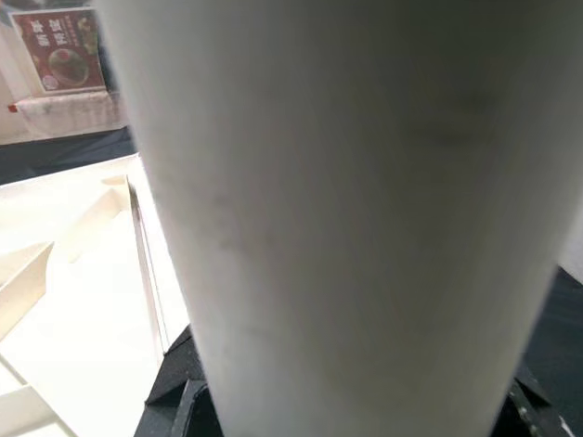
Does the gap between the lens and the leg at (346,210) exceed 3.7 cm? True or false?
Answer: true
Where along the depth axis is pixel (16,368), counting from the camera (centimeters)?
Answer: 24.7 cm
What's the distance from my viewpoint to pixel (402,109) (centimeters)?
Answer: 4.4 cm
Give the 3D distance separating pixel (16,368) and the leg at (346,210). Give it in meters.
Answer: 0.292 m
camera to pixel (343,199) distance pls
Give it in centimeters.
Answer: 4.7 cm
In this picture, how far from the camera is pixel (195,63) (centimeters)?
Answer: 4.5 cm
